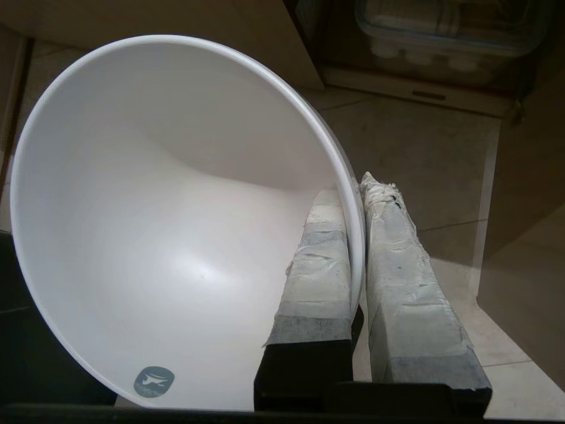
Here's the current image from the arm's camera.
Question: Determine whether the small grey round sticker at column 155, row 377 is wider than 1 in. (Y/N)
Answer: N

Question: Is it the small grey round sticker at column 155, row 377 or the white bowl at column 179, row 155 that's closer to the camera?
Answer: the small grey round sticker

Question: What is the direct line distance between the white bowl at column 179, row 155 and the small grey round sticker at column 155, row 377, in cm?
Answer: 8.5 cm

